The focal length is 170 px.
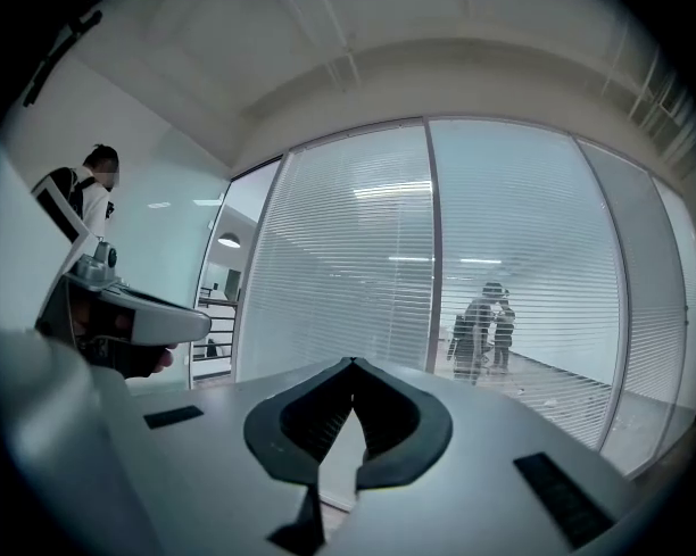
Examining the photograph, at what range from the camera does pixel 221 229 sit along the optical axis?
1504mm

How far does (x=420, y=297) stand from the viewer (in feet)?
2.00

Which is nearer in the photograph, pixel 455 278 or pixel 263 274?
pixel 455 278

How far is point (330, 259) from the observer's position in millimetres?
804

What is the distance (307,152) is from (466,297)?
137.3 cm

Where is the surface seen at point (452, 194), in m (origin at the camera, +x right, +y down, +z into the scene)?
(0.449, -0.357, 0.627)

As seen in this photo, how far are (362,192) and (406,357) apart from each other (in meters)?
0.78

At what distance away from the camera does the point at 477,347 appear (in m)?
0.48

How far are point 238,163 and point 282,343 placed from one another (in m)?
2.03

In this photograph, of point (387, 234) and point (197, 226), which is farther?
point (197, 226)

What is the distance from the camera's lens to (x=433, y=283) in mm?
586

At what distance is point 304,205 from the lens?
0.96 metres

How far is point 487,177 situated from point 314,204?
0.89 meters

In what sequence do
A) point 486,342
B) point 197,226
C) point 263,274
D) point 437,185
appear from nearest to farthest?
1. point 486,342
2. point 437,185
3. point 263,274
4. point 197,226

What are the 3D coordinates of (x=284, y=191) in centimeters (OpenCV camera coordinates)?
(-44.2, -60.1, 108.0)

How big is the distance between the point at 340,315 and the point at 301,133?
59.25 inches

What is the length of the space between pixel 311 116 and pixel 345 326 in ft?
5.92

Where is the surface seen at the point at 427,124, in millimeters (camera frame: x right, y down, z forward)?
(470, -912, 752)

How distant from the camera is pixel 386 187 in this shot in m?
0.77

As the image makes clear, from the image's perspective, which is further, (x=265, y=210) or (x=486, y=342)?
(x=265, y=210)

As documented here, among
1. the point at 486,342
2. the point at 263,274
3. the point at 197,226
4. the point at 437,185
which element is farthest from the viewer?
the point at 197,226

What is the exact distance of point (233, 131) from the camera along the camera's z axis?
1486 millimetres

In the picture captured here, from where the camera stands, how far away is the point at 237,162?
1.57 m
